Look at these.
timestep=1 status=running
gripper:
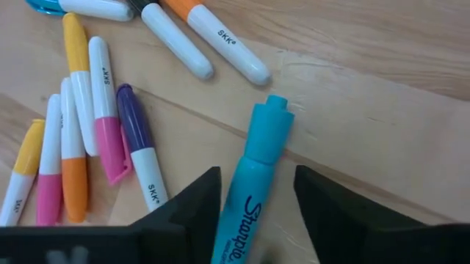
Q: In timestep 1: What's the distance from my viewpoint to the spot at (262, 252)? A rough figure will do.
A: approx. 0.11 metres
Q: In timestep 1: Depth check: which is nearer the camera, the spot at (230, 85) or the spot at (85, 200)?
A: the spot at (230, 85)
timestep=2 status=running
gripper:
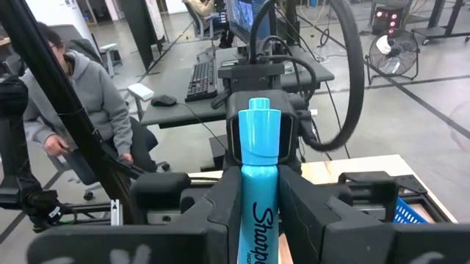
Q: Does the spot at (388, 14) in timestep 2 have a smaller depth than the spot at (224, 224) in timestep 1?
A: no
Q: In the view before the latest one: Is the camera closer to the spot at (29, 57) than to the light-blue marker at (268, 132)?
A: no
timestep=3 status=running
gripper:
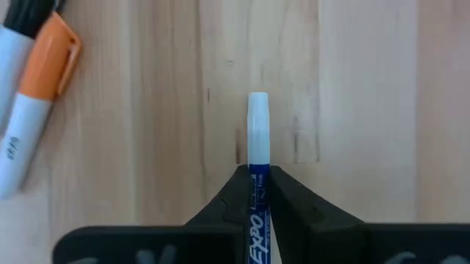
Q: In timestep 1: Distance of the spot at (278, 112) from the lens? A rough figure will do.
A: approx. 0.09 metres
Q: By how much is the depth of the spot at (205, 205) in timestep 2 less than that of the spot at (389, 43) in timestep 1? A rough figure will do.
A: 0.02 metres
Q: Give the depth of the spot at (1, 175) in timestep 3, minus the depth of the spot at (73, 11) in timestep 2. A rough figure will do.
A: -3.20 metres
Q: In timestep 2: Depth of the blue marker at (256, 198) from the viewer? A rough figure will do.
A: approx. 0.09 metres
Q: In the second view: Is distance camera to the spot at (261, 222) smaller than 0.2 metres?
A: yes
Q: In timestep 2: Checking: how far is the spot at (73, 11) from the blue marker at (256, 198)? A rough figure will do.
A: approx. 4.31 metres
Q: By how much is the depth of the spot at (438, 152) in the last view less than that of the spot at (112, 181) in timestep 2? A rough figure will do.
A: 0.42 metres
